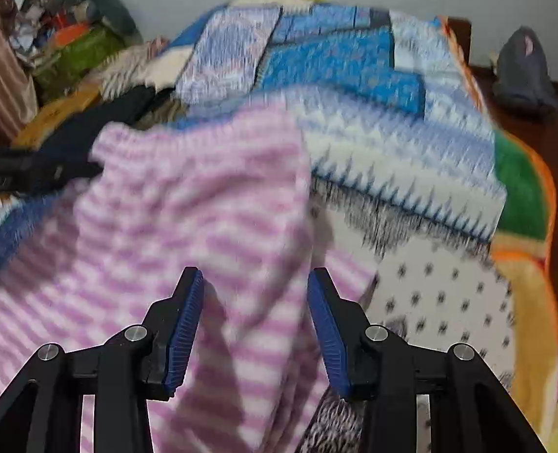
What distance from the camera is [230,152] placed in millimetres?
164

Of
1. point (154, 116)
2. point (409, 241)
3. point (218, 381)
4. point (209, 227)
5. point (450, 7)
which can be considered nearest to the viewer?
point (218, 381)

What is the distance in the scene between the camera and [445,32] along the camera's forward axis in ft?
1.888

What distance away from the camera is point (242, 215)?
15.2 centimetres

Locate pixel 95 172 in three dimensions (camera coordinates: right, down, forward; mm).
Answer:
(-133, -38, 188)

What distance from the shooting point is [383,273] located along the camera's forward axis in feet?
0.577

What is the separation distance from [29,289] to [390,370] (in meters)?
0.228

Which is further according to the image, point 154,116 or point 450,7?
point 450,7

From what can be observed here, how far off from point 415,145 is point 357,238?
0.109 meters

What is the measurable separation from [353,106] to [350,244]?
0.139m

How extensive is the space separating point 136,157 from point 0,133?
1.766 m

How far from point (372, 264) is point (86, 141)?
40.3 cm

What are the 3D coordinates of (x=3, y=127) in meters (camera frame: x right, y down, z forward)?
(-1.542, -0.533, 1.092)

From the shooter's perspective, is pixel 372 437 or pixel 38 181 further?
pixel 38 181

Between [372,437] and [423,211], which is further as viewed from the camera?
[423,211]

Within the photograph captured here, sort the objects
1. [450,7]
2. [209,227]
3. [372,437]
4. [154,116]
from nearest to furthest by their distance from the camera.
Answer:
[372,437] < [209,227] < [154,116] < [450,7]

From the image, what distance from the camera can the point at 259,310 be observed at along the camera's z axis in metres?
0.136

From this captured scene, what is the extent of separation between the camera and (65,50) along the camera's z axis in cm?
104.1

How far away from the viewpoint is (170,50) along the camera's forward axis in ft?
1.889

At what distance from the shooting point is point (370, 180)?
21.0 cm

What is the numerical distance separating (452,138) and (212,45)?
1.643 feet

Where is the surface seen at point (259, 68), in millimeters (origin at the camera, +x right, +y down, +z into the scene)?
(-30, -264, 458)

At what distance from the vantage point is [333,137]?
0.729 ft
